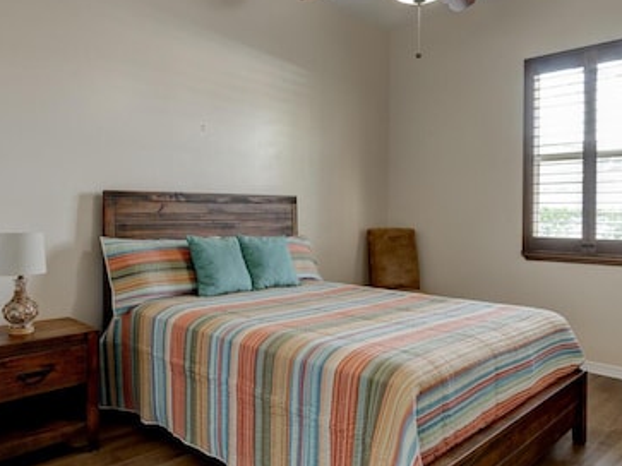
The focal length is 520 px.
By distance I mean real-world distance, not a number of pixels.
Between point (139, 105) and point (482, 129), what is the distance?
2.75m

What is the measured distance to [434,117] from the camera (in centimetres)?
464

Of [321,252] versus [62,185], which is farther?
[321,252]

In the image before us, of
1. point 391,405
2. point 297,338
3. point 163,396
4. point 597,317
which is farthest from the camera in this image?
point 597,317

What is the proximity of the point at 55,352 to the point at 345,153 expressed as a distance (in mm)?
2982

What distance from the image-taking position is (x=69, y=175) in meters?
2.87

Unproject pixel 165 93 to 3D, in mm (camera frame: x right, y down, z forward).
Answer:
(-946, -908, 3294)

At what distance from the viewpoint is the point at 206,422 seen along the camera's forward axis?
2.30 metres

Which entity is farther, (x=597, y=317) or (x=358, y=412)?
(x=597, y=317)

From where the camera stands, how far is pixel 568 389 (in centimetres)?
253

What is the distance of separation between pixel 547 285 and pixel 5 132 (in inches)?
149

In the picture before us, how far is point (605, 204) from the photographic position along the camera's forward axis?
377 centimetres

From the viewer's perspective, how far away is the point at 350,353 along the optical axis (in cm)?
185

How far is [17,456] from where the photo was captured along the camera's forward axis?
2.36 m

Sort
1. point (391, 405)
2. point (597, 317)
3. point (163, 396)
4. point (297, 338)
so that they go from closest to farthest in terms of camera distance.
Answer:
point (391, 405) → point (297, 338) → point (163, 396) → point (597, 317)

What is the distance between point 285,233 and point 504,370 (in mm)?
2220

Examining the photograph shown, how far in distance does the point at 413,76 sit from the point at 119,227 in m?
3.08

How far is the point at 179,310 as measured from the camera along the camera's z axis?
255 cm

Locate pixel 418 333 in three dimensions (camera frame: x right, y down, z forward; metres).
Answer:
(0.43, 0.40, 2.14)

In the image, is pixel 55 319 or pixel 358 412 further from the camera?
pixel 55 319

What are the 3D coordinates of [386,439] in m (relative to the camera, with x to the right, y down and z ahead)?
(0.23, 0.63, 1.64)

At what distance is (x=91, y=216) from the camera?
117 inches

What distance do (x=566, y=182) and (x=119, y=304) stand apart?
10.7ft
